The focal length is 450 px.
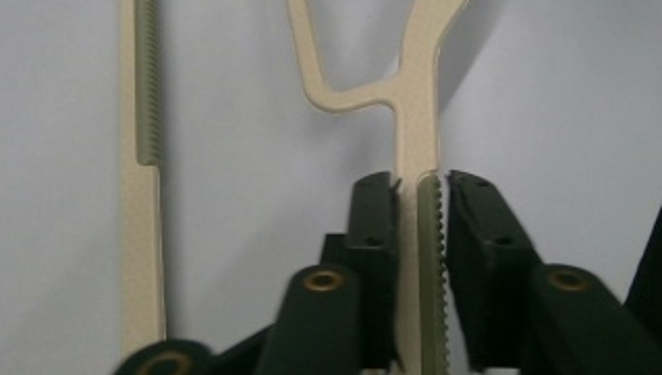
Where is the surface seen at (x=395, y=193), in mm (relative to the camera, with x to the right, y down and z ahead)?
(13, 1, 92)

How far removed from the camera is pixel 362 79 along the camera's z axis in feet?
0.463

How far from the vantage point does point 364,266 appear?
0.234ft

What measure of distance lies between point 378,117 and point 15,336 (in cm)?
11.0

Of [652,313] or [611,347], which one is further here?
[652,313]

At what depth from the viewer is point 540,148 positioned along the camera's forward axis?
0.130 meters

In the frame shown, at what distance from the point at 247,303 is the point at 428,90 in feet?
0.230

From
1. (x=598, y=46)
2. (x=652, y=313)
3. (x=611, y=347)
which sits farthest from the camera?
(x=652, y=313)

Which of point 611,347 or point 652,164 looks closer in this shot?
point 611,347

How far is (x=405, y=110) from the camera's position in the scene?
9.9 centimetres

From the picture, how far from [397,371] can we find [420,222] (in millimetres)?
29

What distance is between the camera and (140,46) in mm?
149

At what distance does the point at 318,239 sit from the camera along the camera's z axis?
0.403 ft

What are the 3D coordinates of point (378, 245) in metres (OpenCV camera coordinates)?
(0.008, 0.009, 0.072)

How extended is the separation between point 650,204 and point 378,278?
99mm

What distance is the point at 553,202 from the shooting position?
4.88 inches

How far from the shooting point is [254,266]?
0.122m

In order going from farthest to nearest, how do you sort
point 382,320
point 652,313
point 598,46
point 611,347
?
point 652,313, point 598,46, point 382,320, point 611,347

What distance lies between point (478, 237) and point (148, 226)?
9.2cm

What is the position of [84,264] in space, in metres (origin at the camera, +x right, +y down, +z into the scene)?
(-0.065, 0.020, 0.125)

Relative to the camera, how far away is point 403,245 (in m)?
0.090

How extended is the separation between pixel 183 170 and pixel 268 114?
3.0 centimetres

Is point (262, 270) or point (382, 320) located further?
point (262, 270)
